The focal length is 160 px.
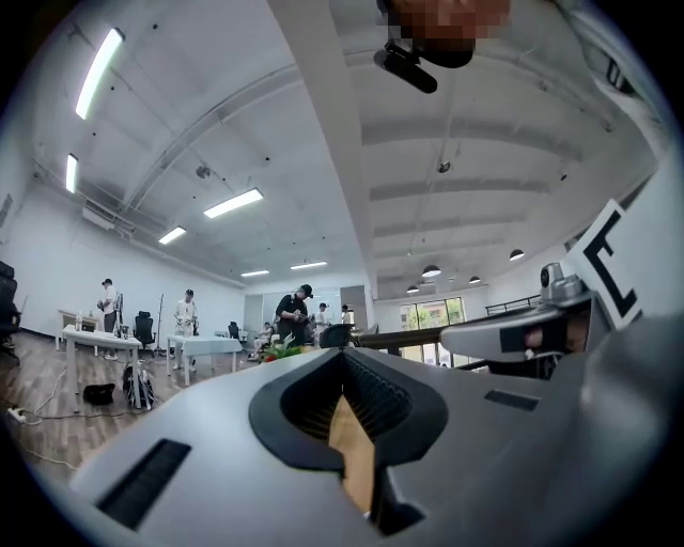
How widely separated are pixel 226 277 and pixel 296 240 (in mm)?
3349

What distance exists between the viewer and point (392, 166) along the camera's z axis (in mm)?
2750

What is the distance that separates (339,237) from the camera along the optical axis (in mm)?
5181

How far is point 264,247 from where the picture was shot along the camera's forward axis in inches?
208.55

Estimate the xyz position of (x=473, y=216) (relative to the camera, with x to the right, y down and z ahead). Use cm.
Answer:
(418.0, -177.9, 416.4)

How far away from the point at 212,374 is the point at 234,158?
4.484 metres

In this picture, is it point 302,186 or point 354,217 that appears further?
point 302,186

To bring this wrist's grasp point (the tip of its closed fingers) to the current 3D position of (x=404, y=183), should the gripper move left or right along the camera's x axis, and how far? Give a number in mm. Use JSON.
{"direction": "right", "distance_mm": 1350}

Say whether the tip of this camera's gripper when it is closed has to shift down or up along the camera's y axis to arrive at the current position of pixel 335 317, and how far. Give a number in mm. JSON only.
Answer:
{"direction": "down", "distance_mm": 1637}

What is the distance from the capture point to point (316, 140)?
7.052 feet

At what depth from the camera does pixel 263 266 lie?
6.600 metres

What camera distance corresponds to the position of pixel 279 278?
6.490m

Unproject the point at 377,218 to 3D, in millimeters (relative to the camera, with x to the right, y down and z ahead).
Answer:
(974, -1495, 4315)

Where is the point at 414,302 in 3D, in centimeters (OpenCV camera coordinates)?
(314.7, 137.0, 671.4)

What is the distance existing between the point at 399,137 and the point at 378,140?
338 millimetres

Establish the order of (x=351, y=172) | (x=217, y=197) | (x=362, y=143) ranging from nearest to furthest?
(x=351, y=172), (x=362, y=143), (x=217, y=197)

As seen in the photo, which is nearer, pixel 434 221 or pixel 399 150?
pixel 399 150

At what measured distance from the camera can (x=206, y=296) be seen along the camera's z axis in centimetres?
484.4

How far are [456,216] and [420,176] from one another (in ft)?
7.367

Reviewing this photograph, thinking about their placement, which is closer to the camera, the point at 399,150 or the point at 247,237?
the point at 399,150

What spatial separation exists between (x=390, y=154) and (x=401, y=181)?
761 millimetres

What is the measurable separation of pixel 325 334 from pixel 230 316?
684.0cm

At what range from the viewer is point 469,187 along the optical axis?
10.004 feet

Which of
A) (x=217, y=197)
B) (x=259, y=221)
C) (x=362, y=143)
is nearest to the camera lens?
(x=362, y=143)

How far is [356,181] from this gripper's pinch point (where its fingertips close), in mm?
1413

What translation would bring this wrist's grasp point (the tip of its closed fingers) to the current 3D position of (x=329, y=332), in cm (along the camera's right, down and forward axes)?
(-8.4, 30.2, 79.2)

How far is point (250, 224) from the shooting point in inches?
159.11
